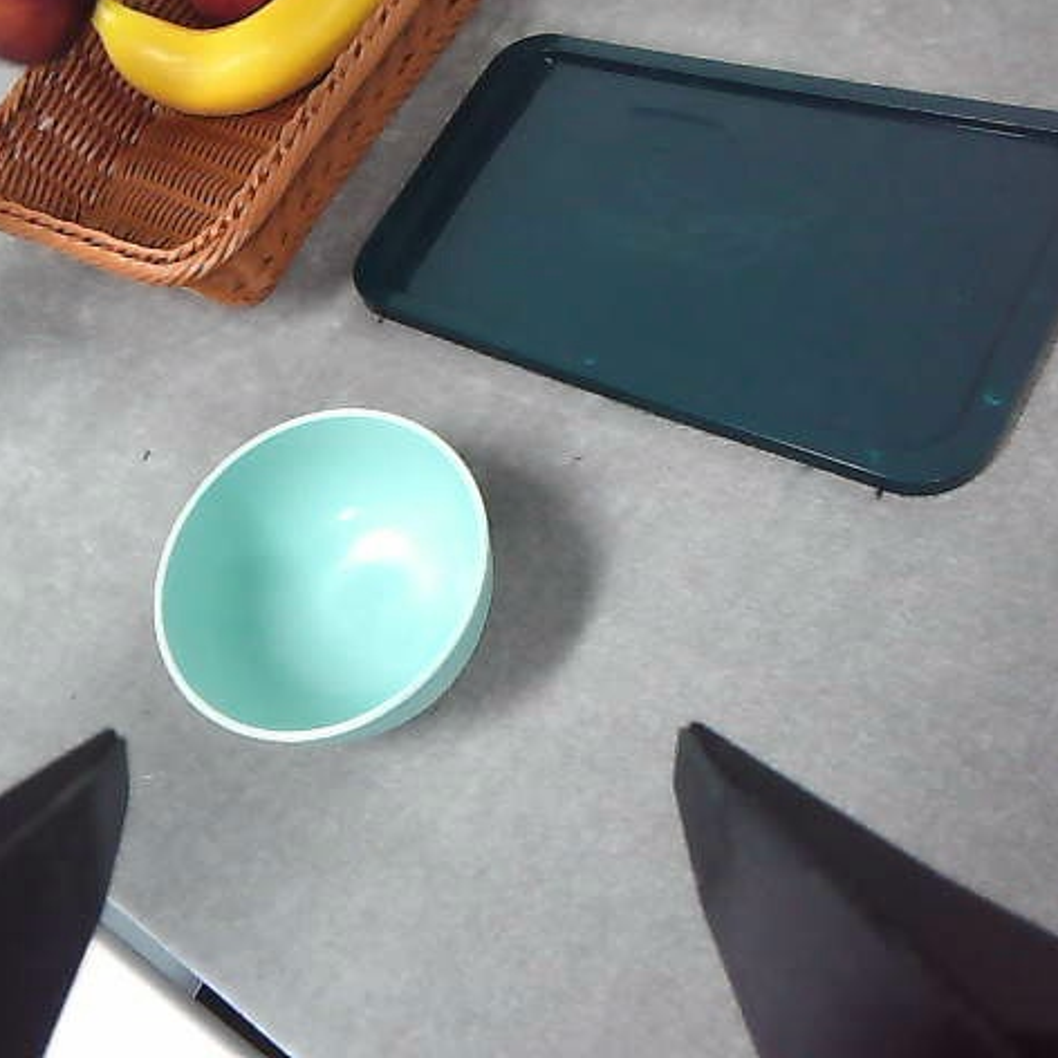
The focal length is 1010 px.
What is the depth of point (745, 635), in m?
0.33
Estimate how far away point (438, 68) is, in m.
0.50
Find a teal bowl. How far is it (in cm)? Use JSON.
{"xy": [326, 570], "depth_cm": 38.6}
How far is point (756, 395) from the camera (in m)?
0.36
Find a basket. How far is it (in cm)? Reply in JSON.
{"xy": [162, 196], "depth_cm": 52.3}
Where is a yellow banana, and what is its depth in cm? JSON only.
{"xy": [240, 66], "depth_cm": 48.6}
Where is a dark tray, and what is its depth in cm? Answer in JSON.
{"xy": [823, 272], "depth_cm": 37.7}
